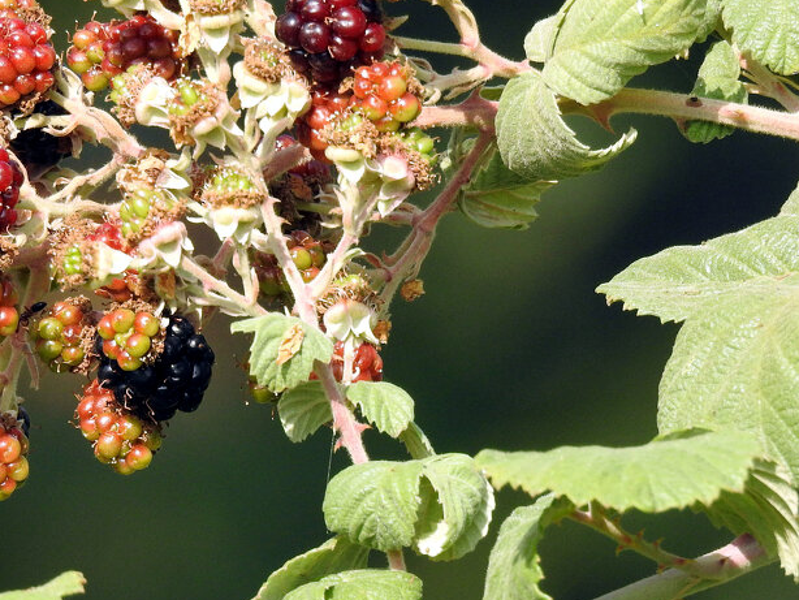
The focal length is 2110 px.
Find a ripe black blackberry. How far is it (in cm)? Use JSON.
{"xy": [163, 376], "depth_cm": 30.2}
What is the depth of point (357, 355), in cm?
31.2
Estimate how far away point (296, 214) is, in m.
0.317
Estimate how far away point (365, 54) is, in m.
0.302
